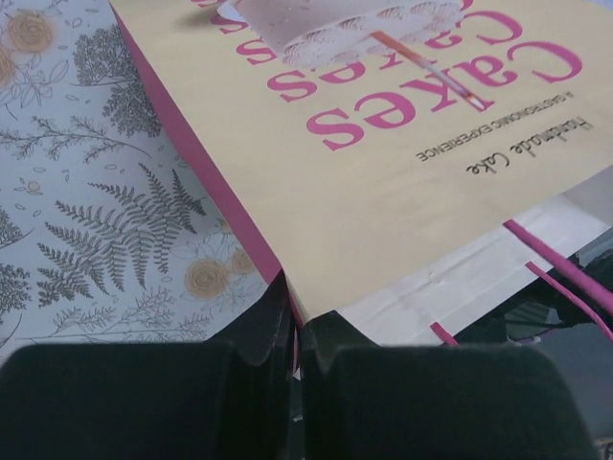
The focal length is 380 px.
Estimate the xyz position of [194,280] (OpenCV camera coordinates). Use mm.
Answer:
(-98, 44, 355)

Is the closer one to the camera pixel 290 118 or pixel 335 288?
pixel 335 288

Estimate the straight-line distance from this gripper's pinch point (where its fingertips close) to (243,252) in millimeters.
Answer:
224

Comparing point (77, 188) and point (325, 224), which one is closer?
point (325, 224)

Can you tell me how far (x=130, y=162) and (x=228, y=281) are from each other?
13.9cm

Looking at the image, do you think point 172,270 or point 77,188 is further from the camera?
point 172,270

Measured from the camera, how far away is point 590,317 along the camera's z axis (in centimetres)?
40.9

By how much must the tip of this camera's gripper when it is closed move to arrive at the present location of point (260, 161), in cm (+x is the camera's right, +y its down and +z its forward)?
(-1.4, -4.5, -0.6)

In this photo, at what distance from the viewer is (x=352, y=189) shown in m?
0.139

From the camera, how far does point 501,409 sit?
29mm

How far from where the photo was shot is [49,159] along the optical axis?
29.7 centimetres

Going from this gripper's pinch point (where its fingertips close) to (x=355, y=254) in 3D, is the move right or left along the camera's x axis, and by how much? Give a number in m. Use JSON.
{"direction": "right", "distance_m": 0.020}

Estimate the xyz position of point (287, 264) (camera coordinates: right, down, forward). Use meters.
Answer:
(-0.004, 0.010, 0.121)

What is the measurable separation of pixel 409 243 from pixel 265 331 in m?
0.065

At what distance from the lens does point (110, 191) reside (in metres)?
0.316

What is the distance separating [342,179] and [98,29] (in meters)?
0.273

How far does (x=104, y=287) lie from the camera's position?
32.7 cm

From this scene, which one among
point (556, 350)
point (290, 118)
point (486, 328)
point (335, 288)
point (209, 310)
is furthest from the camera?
point (556, 350)

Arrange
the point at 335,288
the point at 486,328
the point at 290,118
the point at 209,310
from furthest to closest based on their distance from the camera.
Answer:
the point at 486,328
the point at 209,310
the point at 290,118
the point at 335,288

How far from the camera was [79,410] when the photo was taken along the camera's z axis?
0.029 m

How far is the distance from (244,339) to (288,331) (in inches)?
0.43

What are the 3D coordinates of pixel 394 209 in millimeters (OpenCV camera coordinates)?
(34, -9, 136)

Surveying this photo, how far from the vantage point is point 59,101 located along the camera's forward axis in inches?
11.54

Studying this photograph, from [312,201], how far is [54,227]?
268 millimetres

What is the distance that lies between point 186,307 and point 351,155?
0.863ft

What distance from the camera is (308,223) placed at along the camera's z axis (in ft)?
0.426

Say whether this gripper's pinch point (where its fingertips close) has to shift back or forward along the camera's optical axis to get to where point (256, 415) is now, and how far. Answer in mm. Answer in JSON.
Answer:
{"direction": "back", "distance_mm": 97}
